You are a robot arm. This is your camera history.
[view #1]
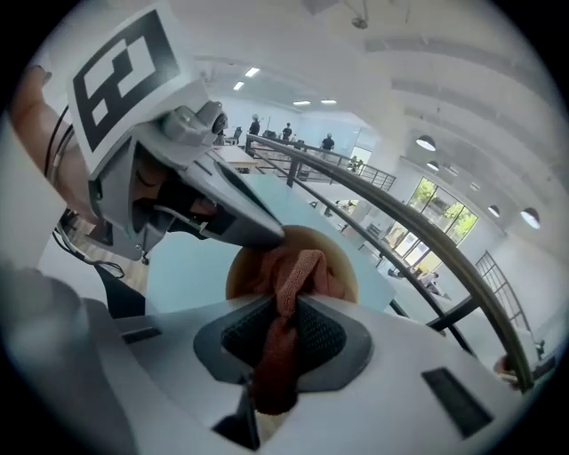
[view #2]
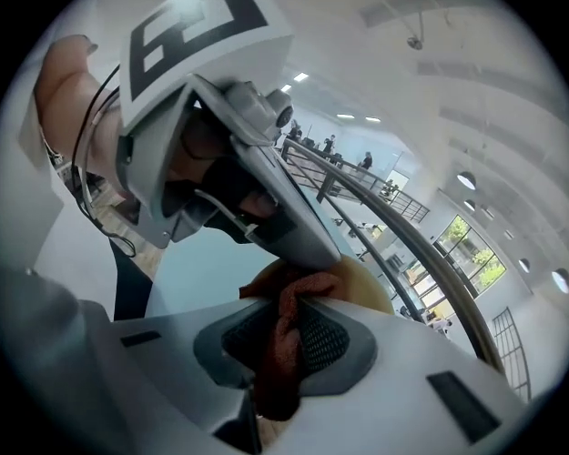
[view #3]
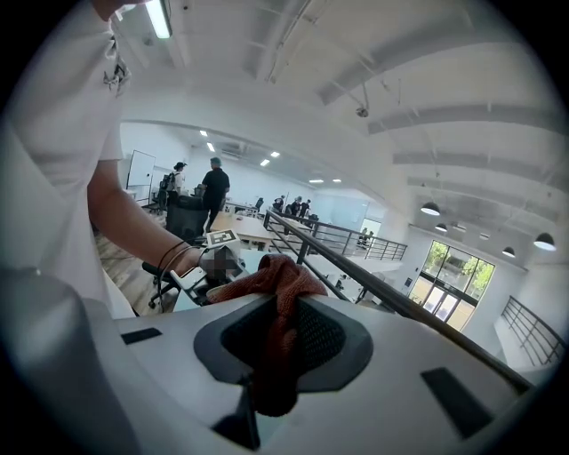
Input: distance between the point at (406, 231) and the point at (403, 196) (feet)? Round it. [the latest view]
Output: ~7 feet
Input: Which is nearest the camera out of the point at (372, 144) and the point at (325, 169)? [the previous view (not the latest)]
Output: the point at (325, 169)
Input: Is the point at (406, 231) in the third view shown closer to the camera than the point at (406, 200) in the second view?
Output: nope
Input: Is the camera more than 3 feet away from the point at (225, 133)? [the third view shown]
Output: yep
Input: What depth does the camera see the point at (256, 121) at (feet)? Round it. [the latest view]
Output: ~7 feet
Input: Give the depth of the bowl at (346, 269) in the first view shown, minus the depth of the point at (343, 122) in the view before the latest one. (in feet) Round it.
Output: -15 feet
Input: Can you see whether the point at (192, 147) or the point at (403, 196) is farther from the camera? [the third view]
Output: the point at (192, 147)
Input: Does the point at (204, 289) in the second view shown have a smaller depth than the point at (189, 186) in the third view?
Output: yep
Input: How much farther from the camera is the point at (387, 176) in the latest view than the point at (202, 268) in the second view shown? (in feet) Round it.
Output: 10 feet
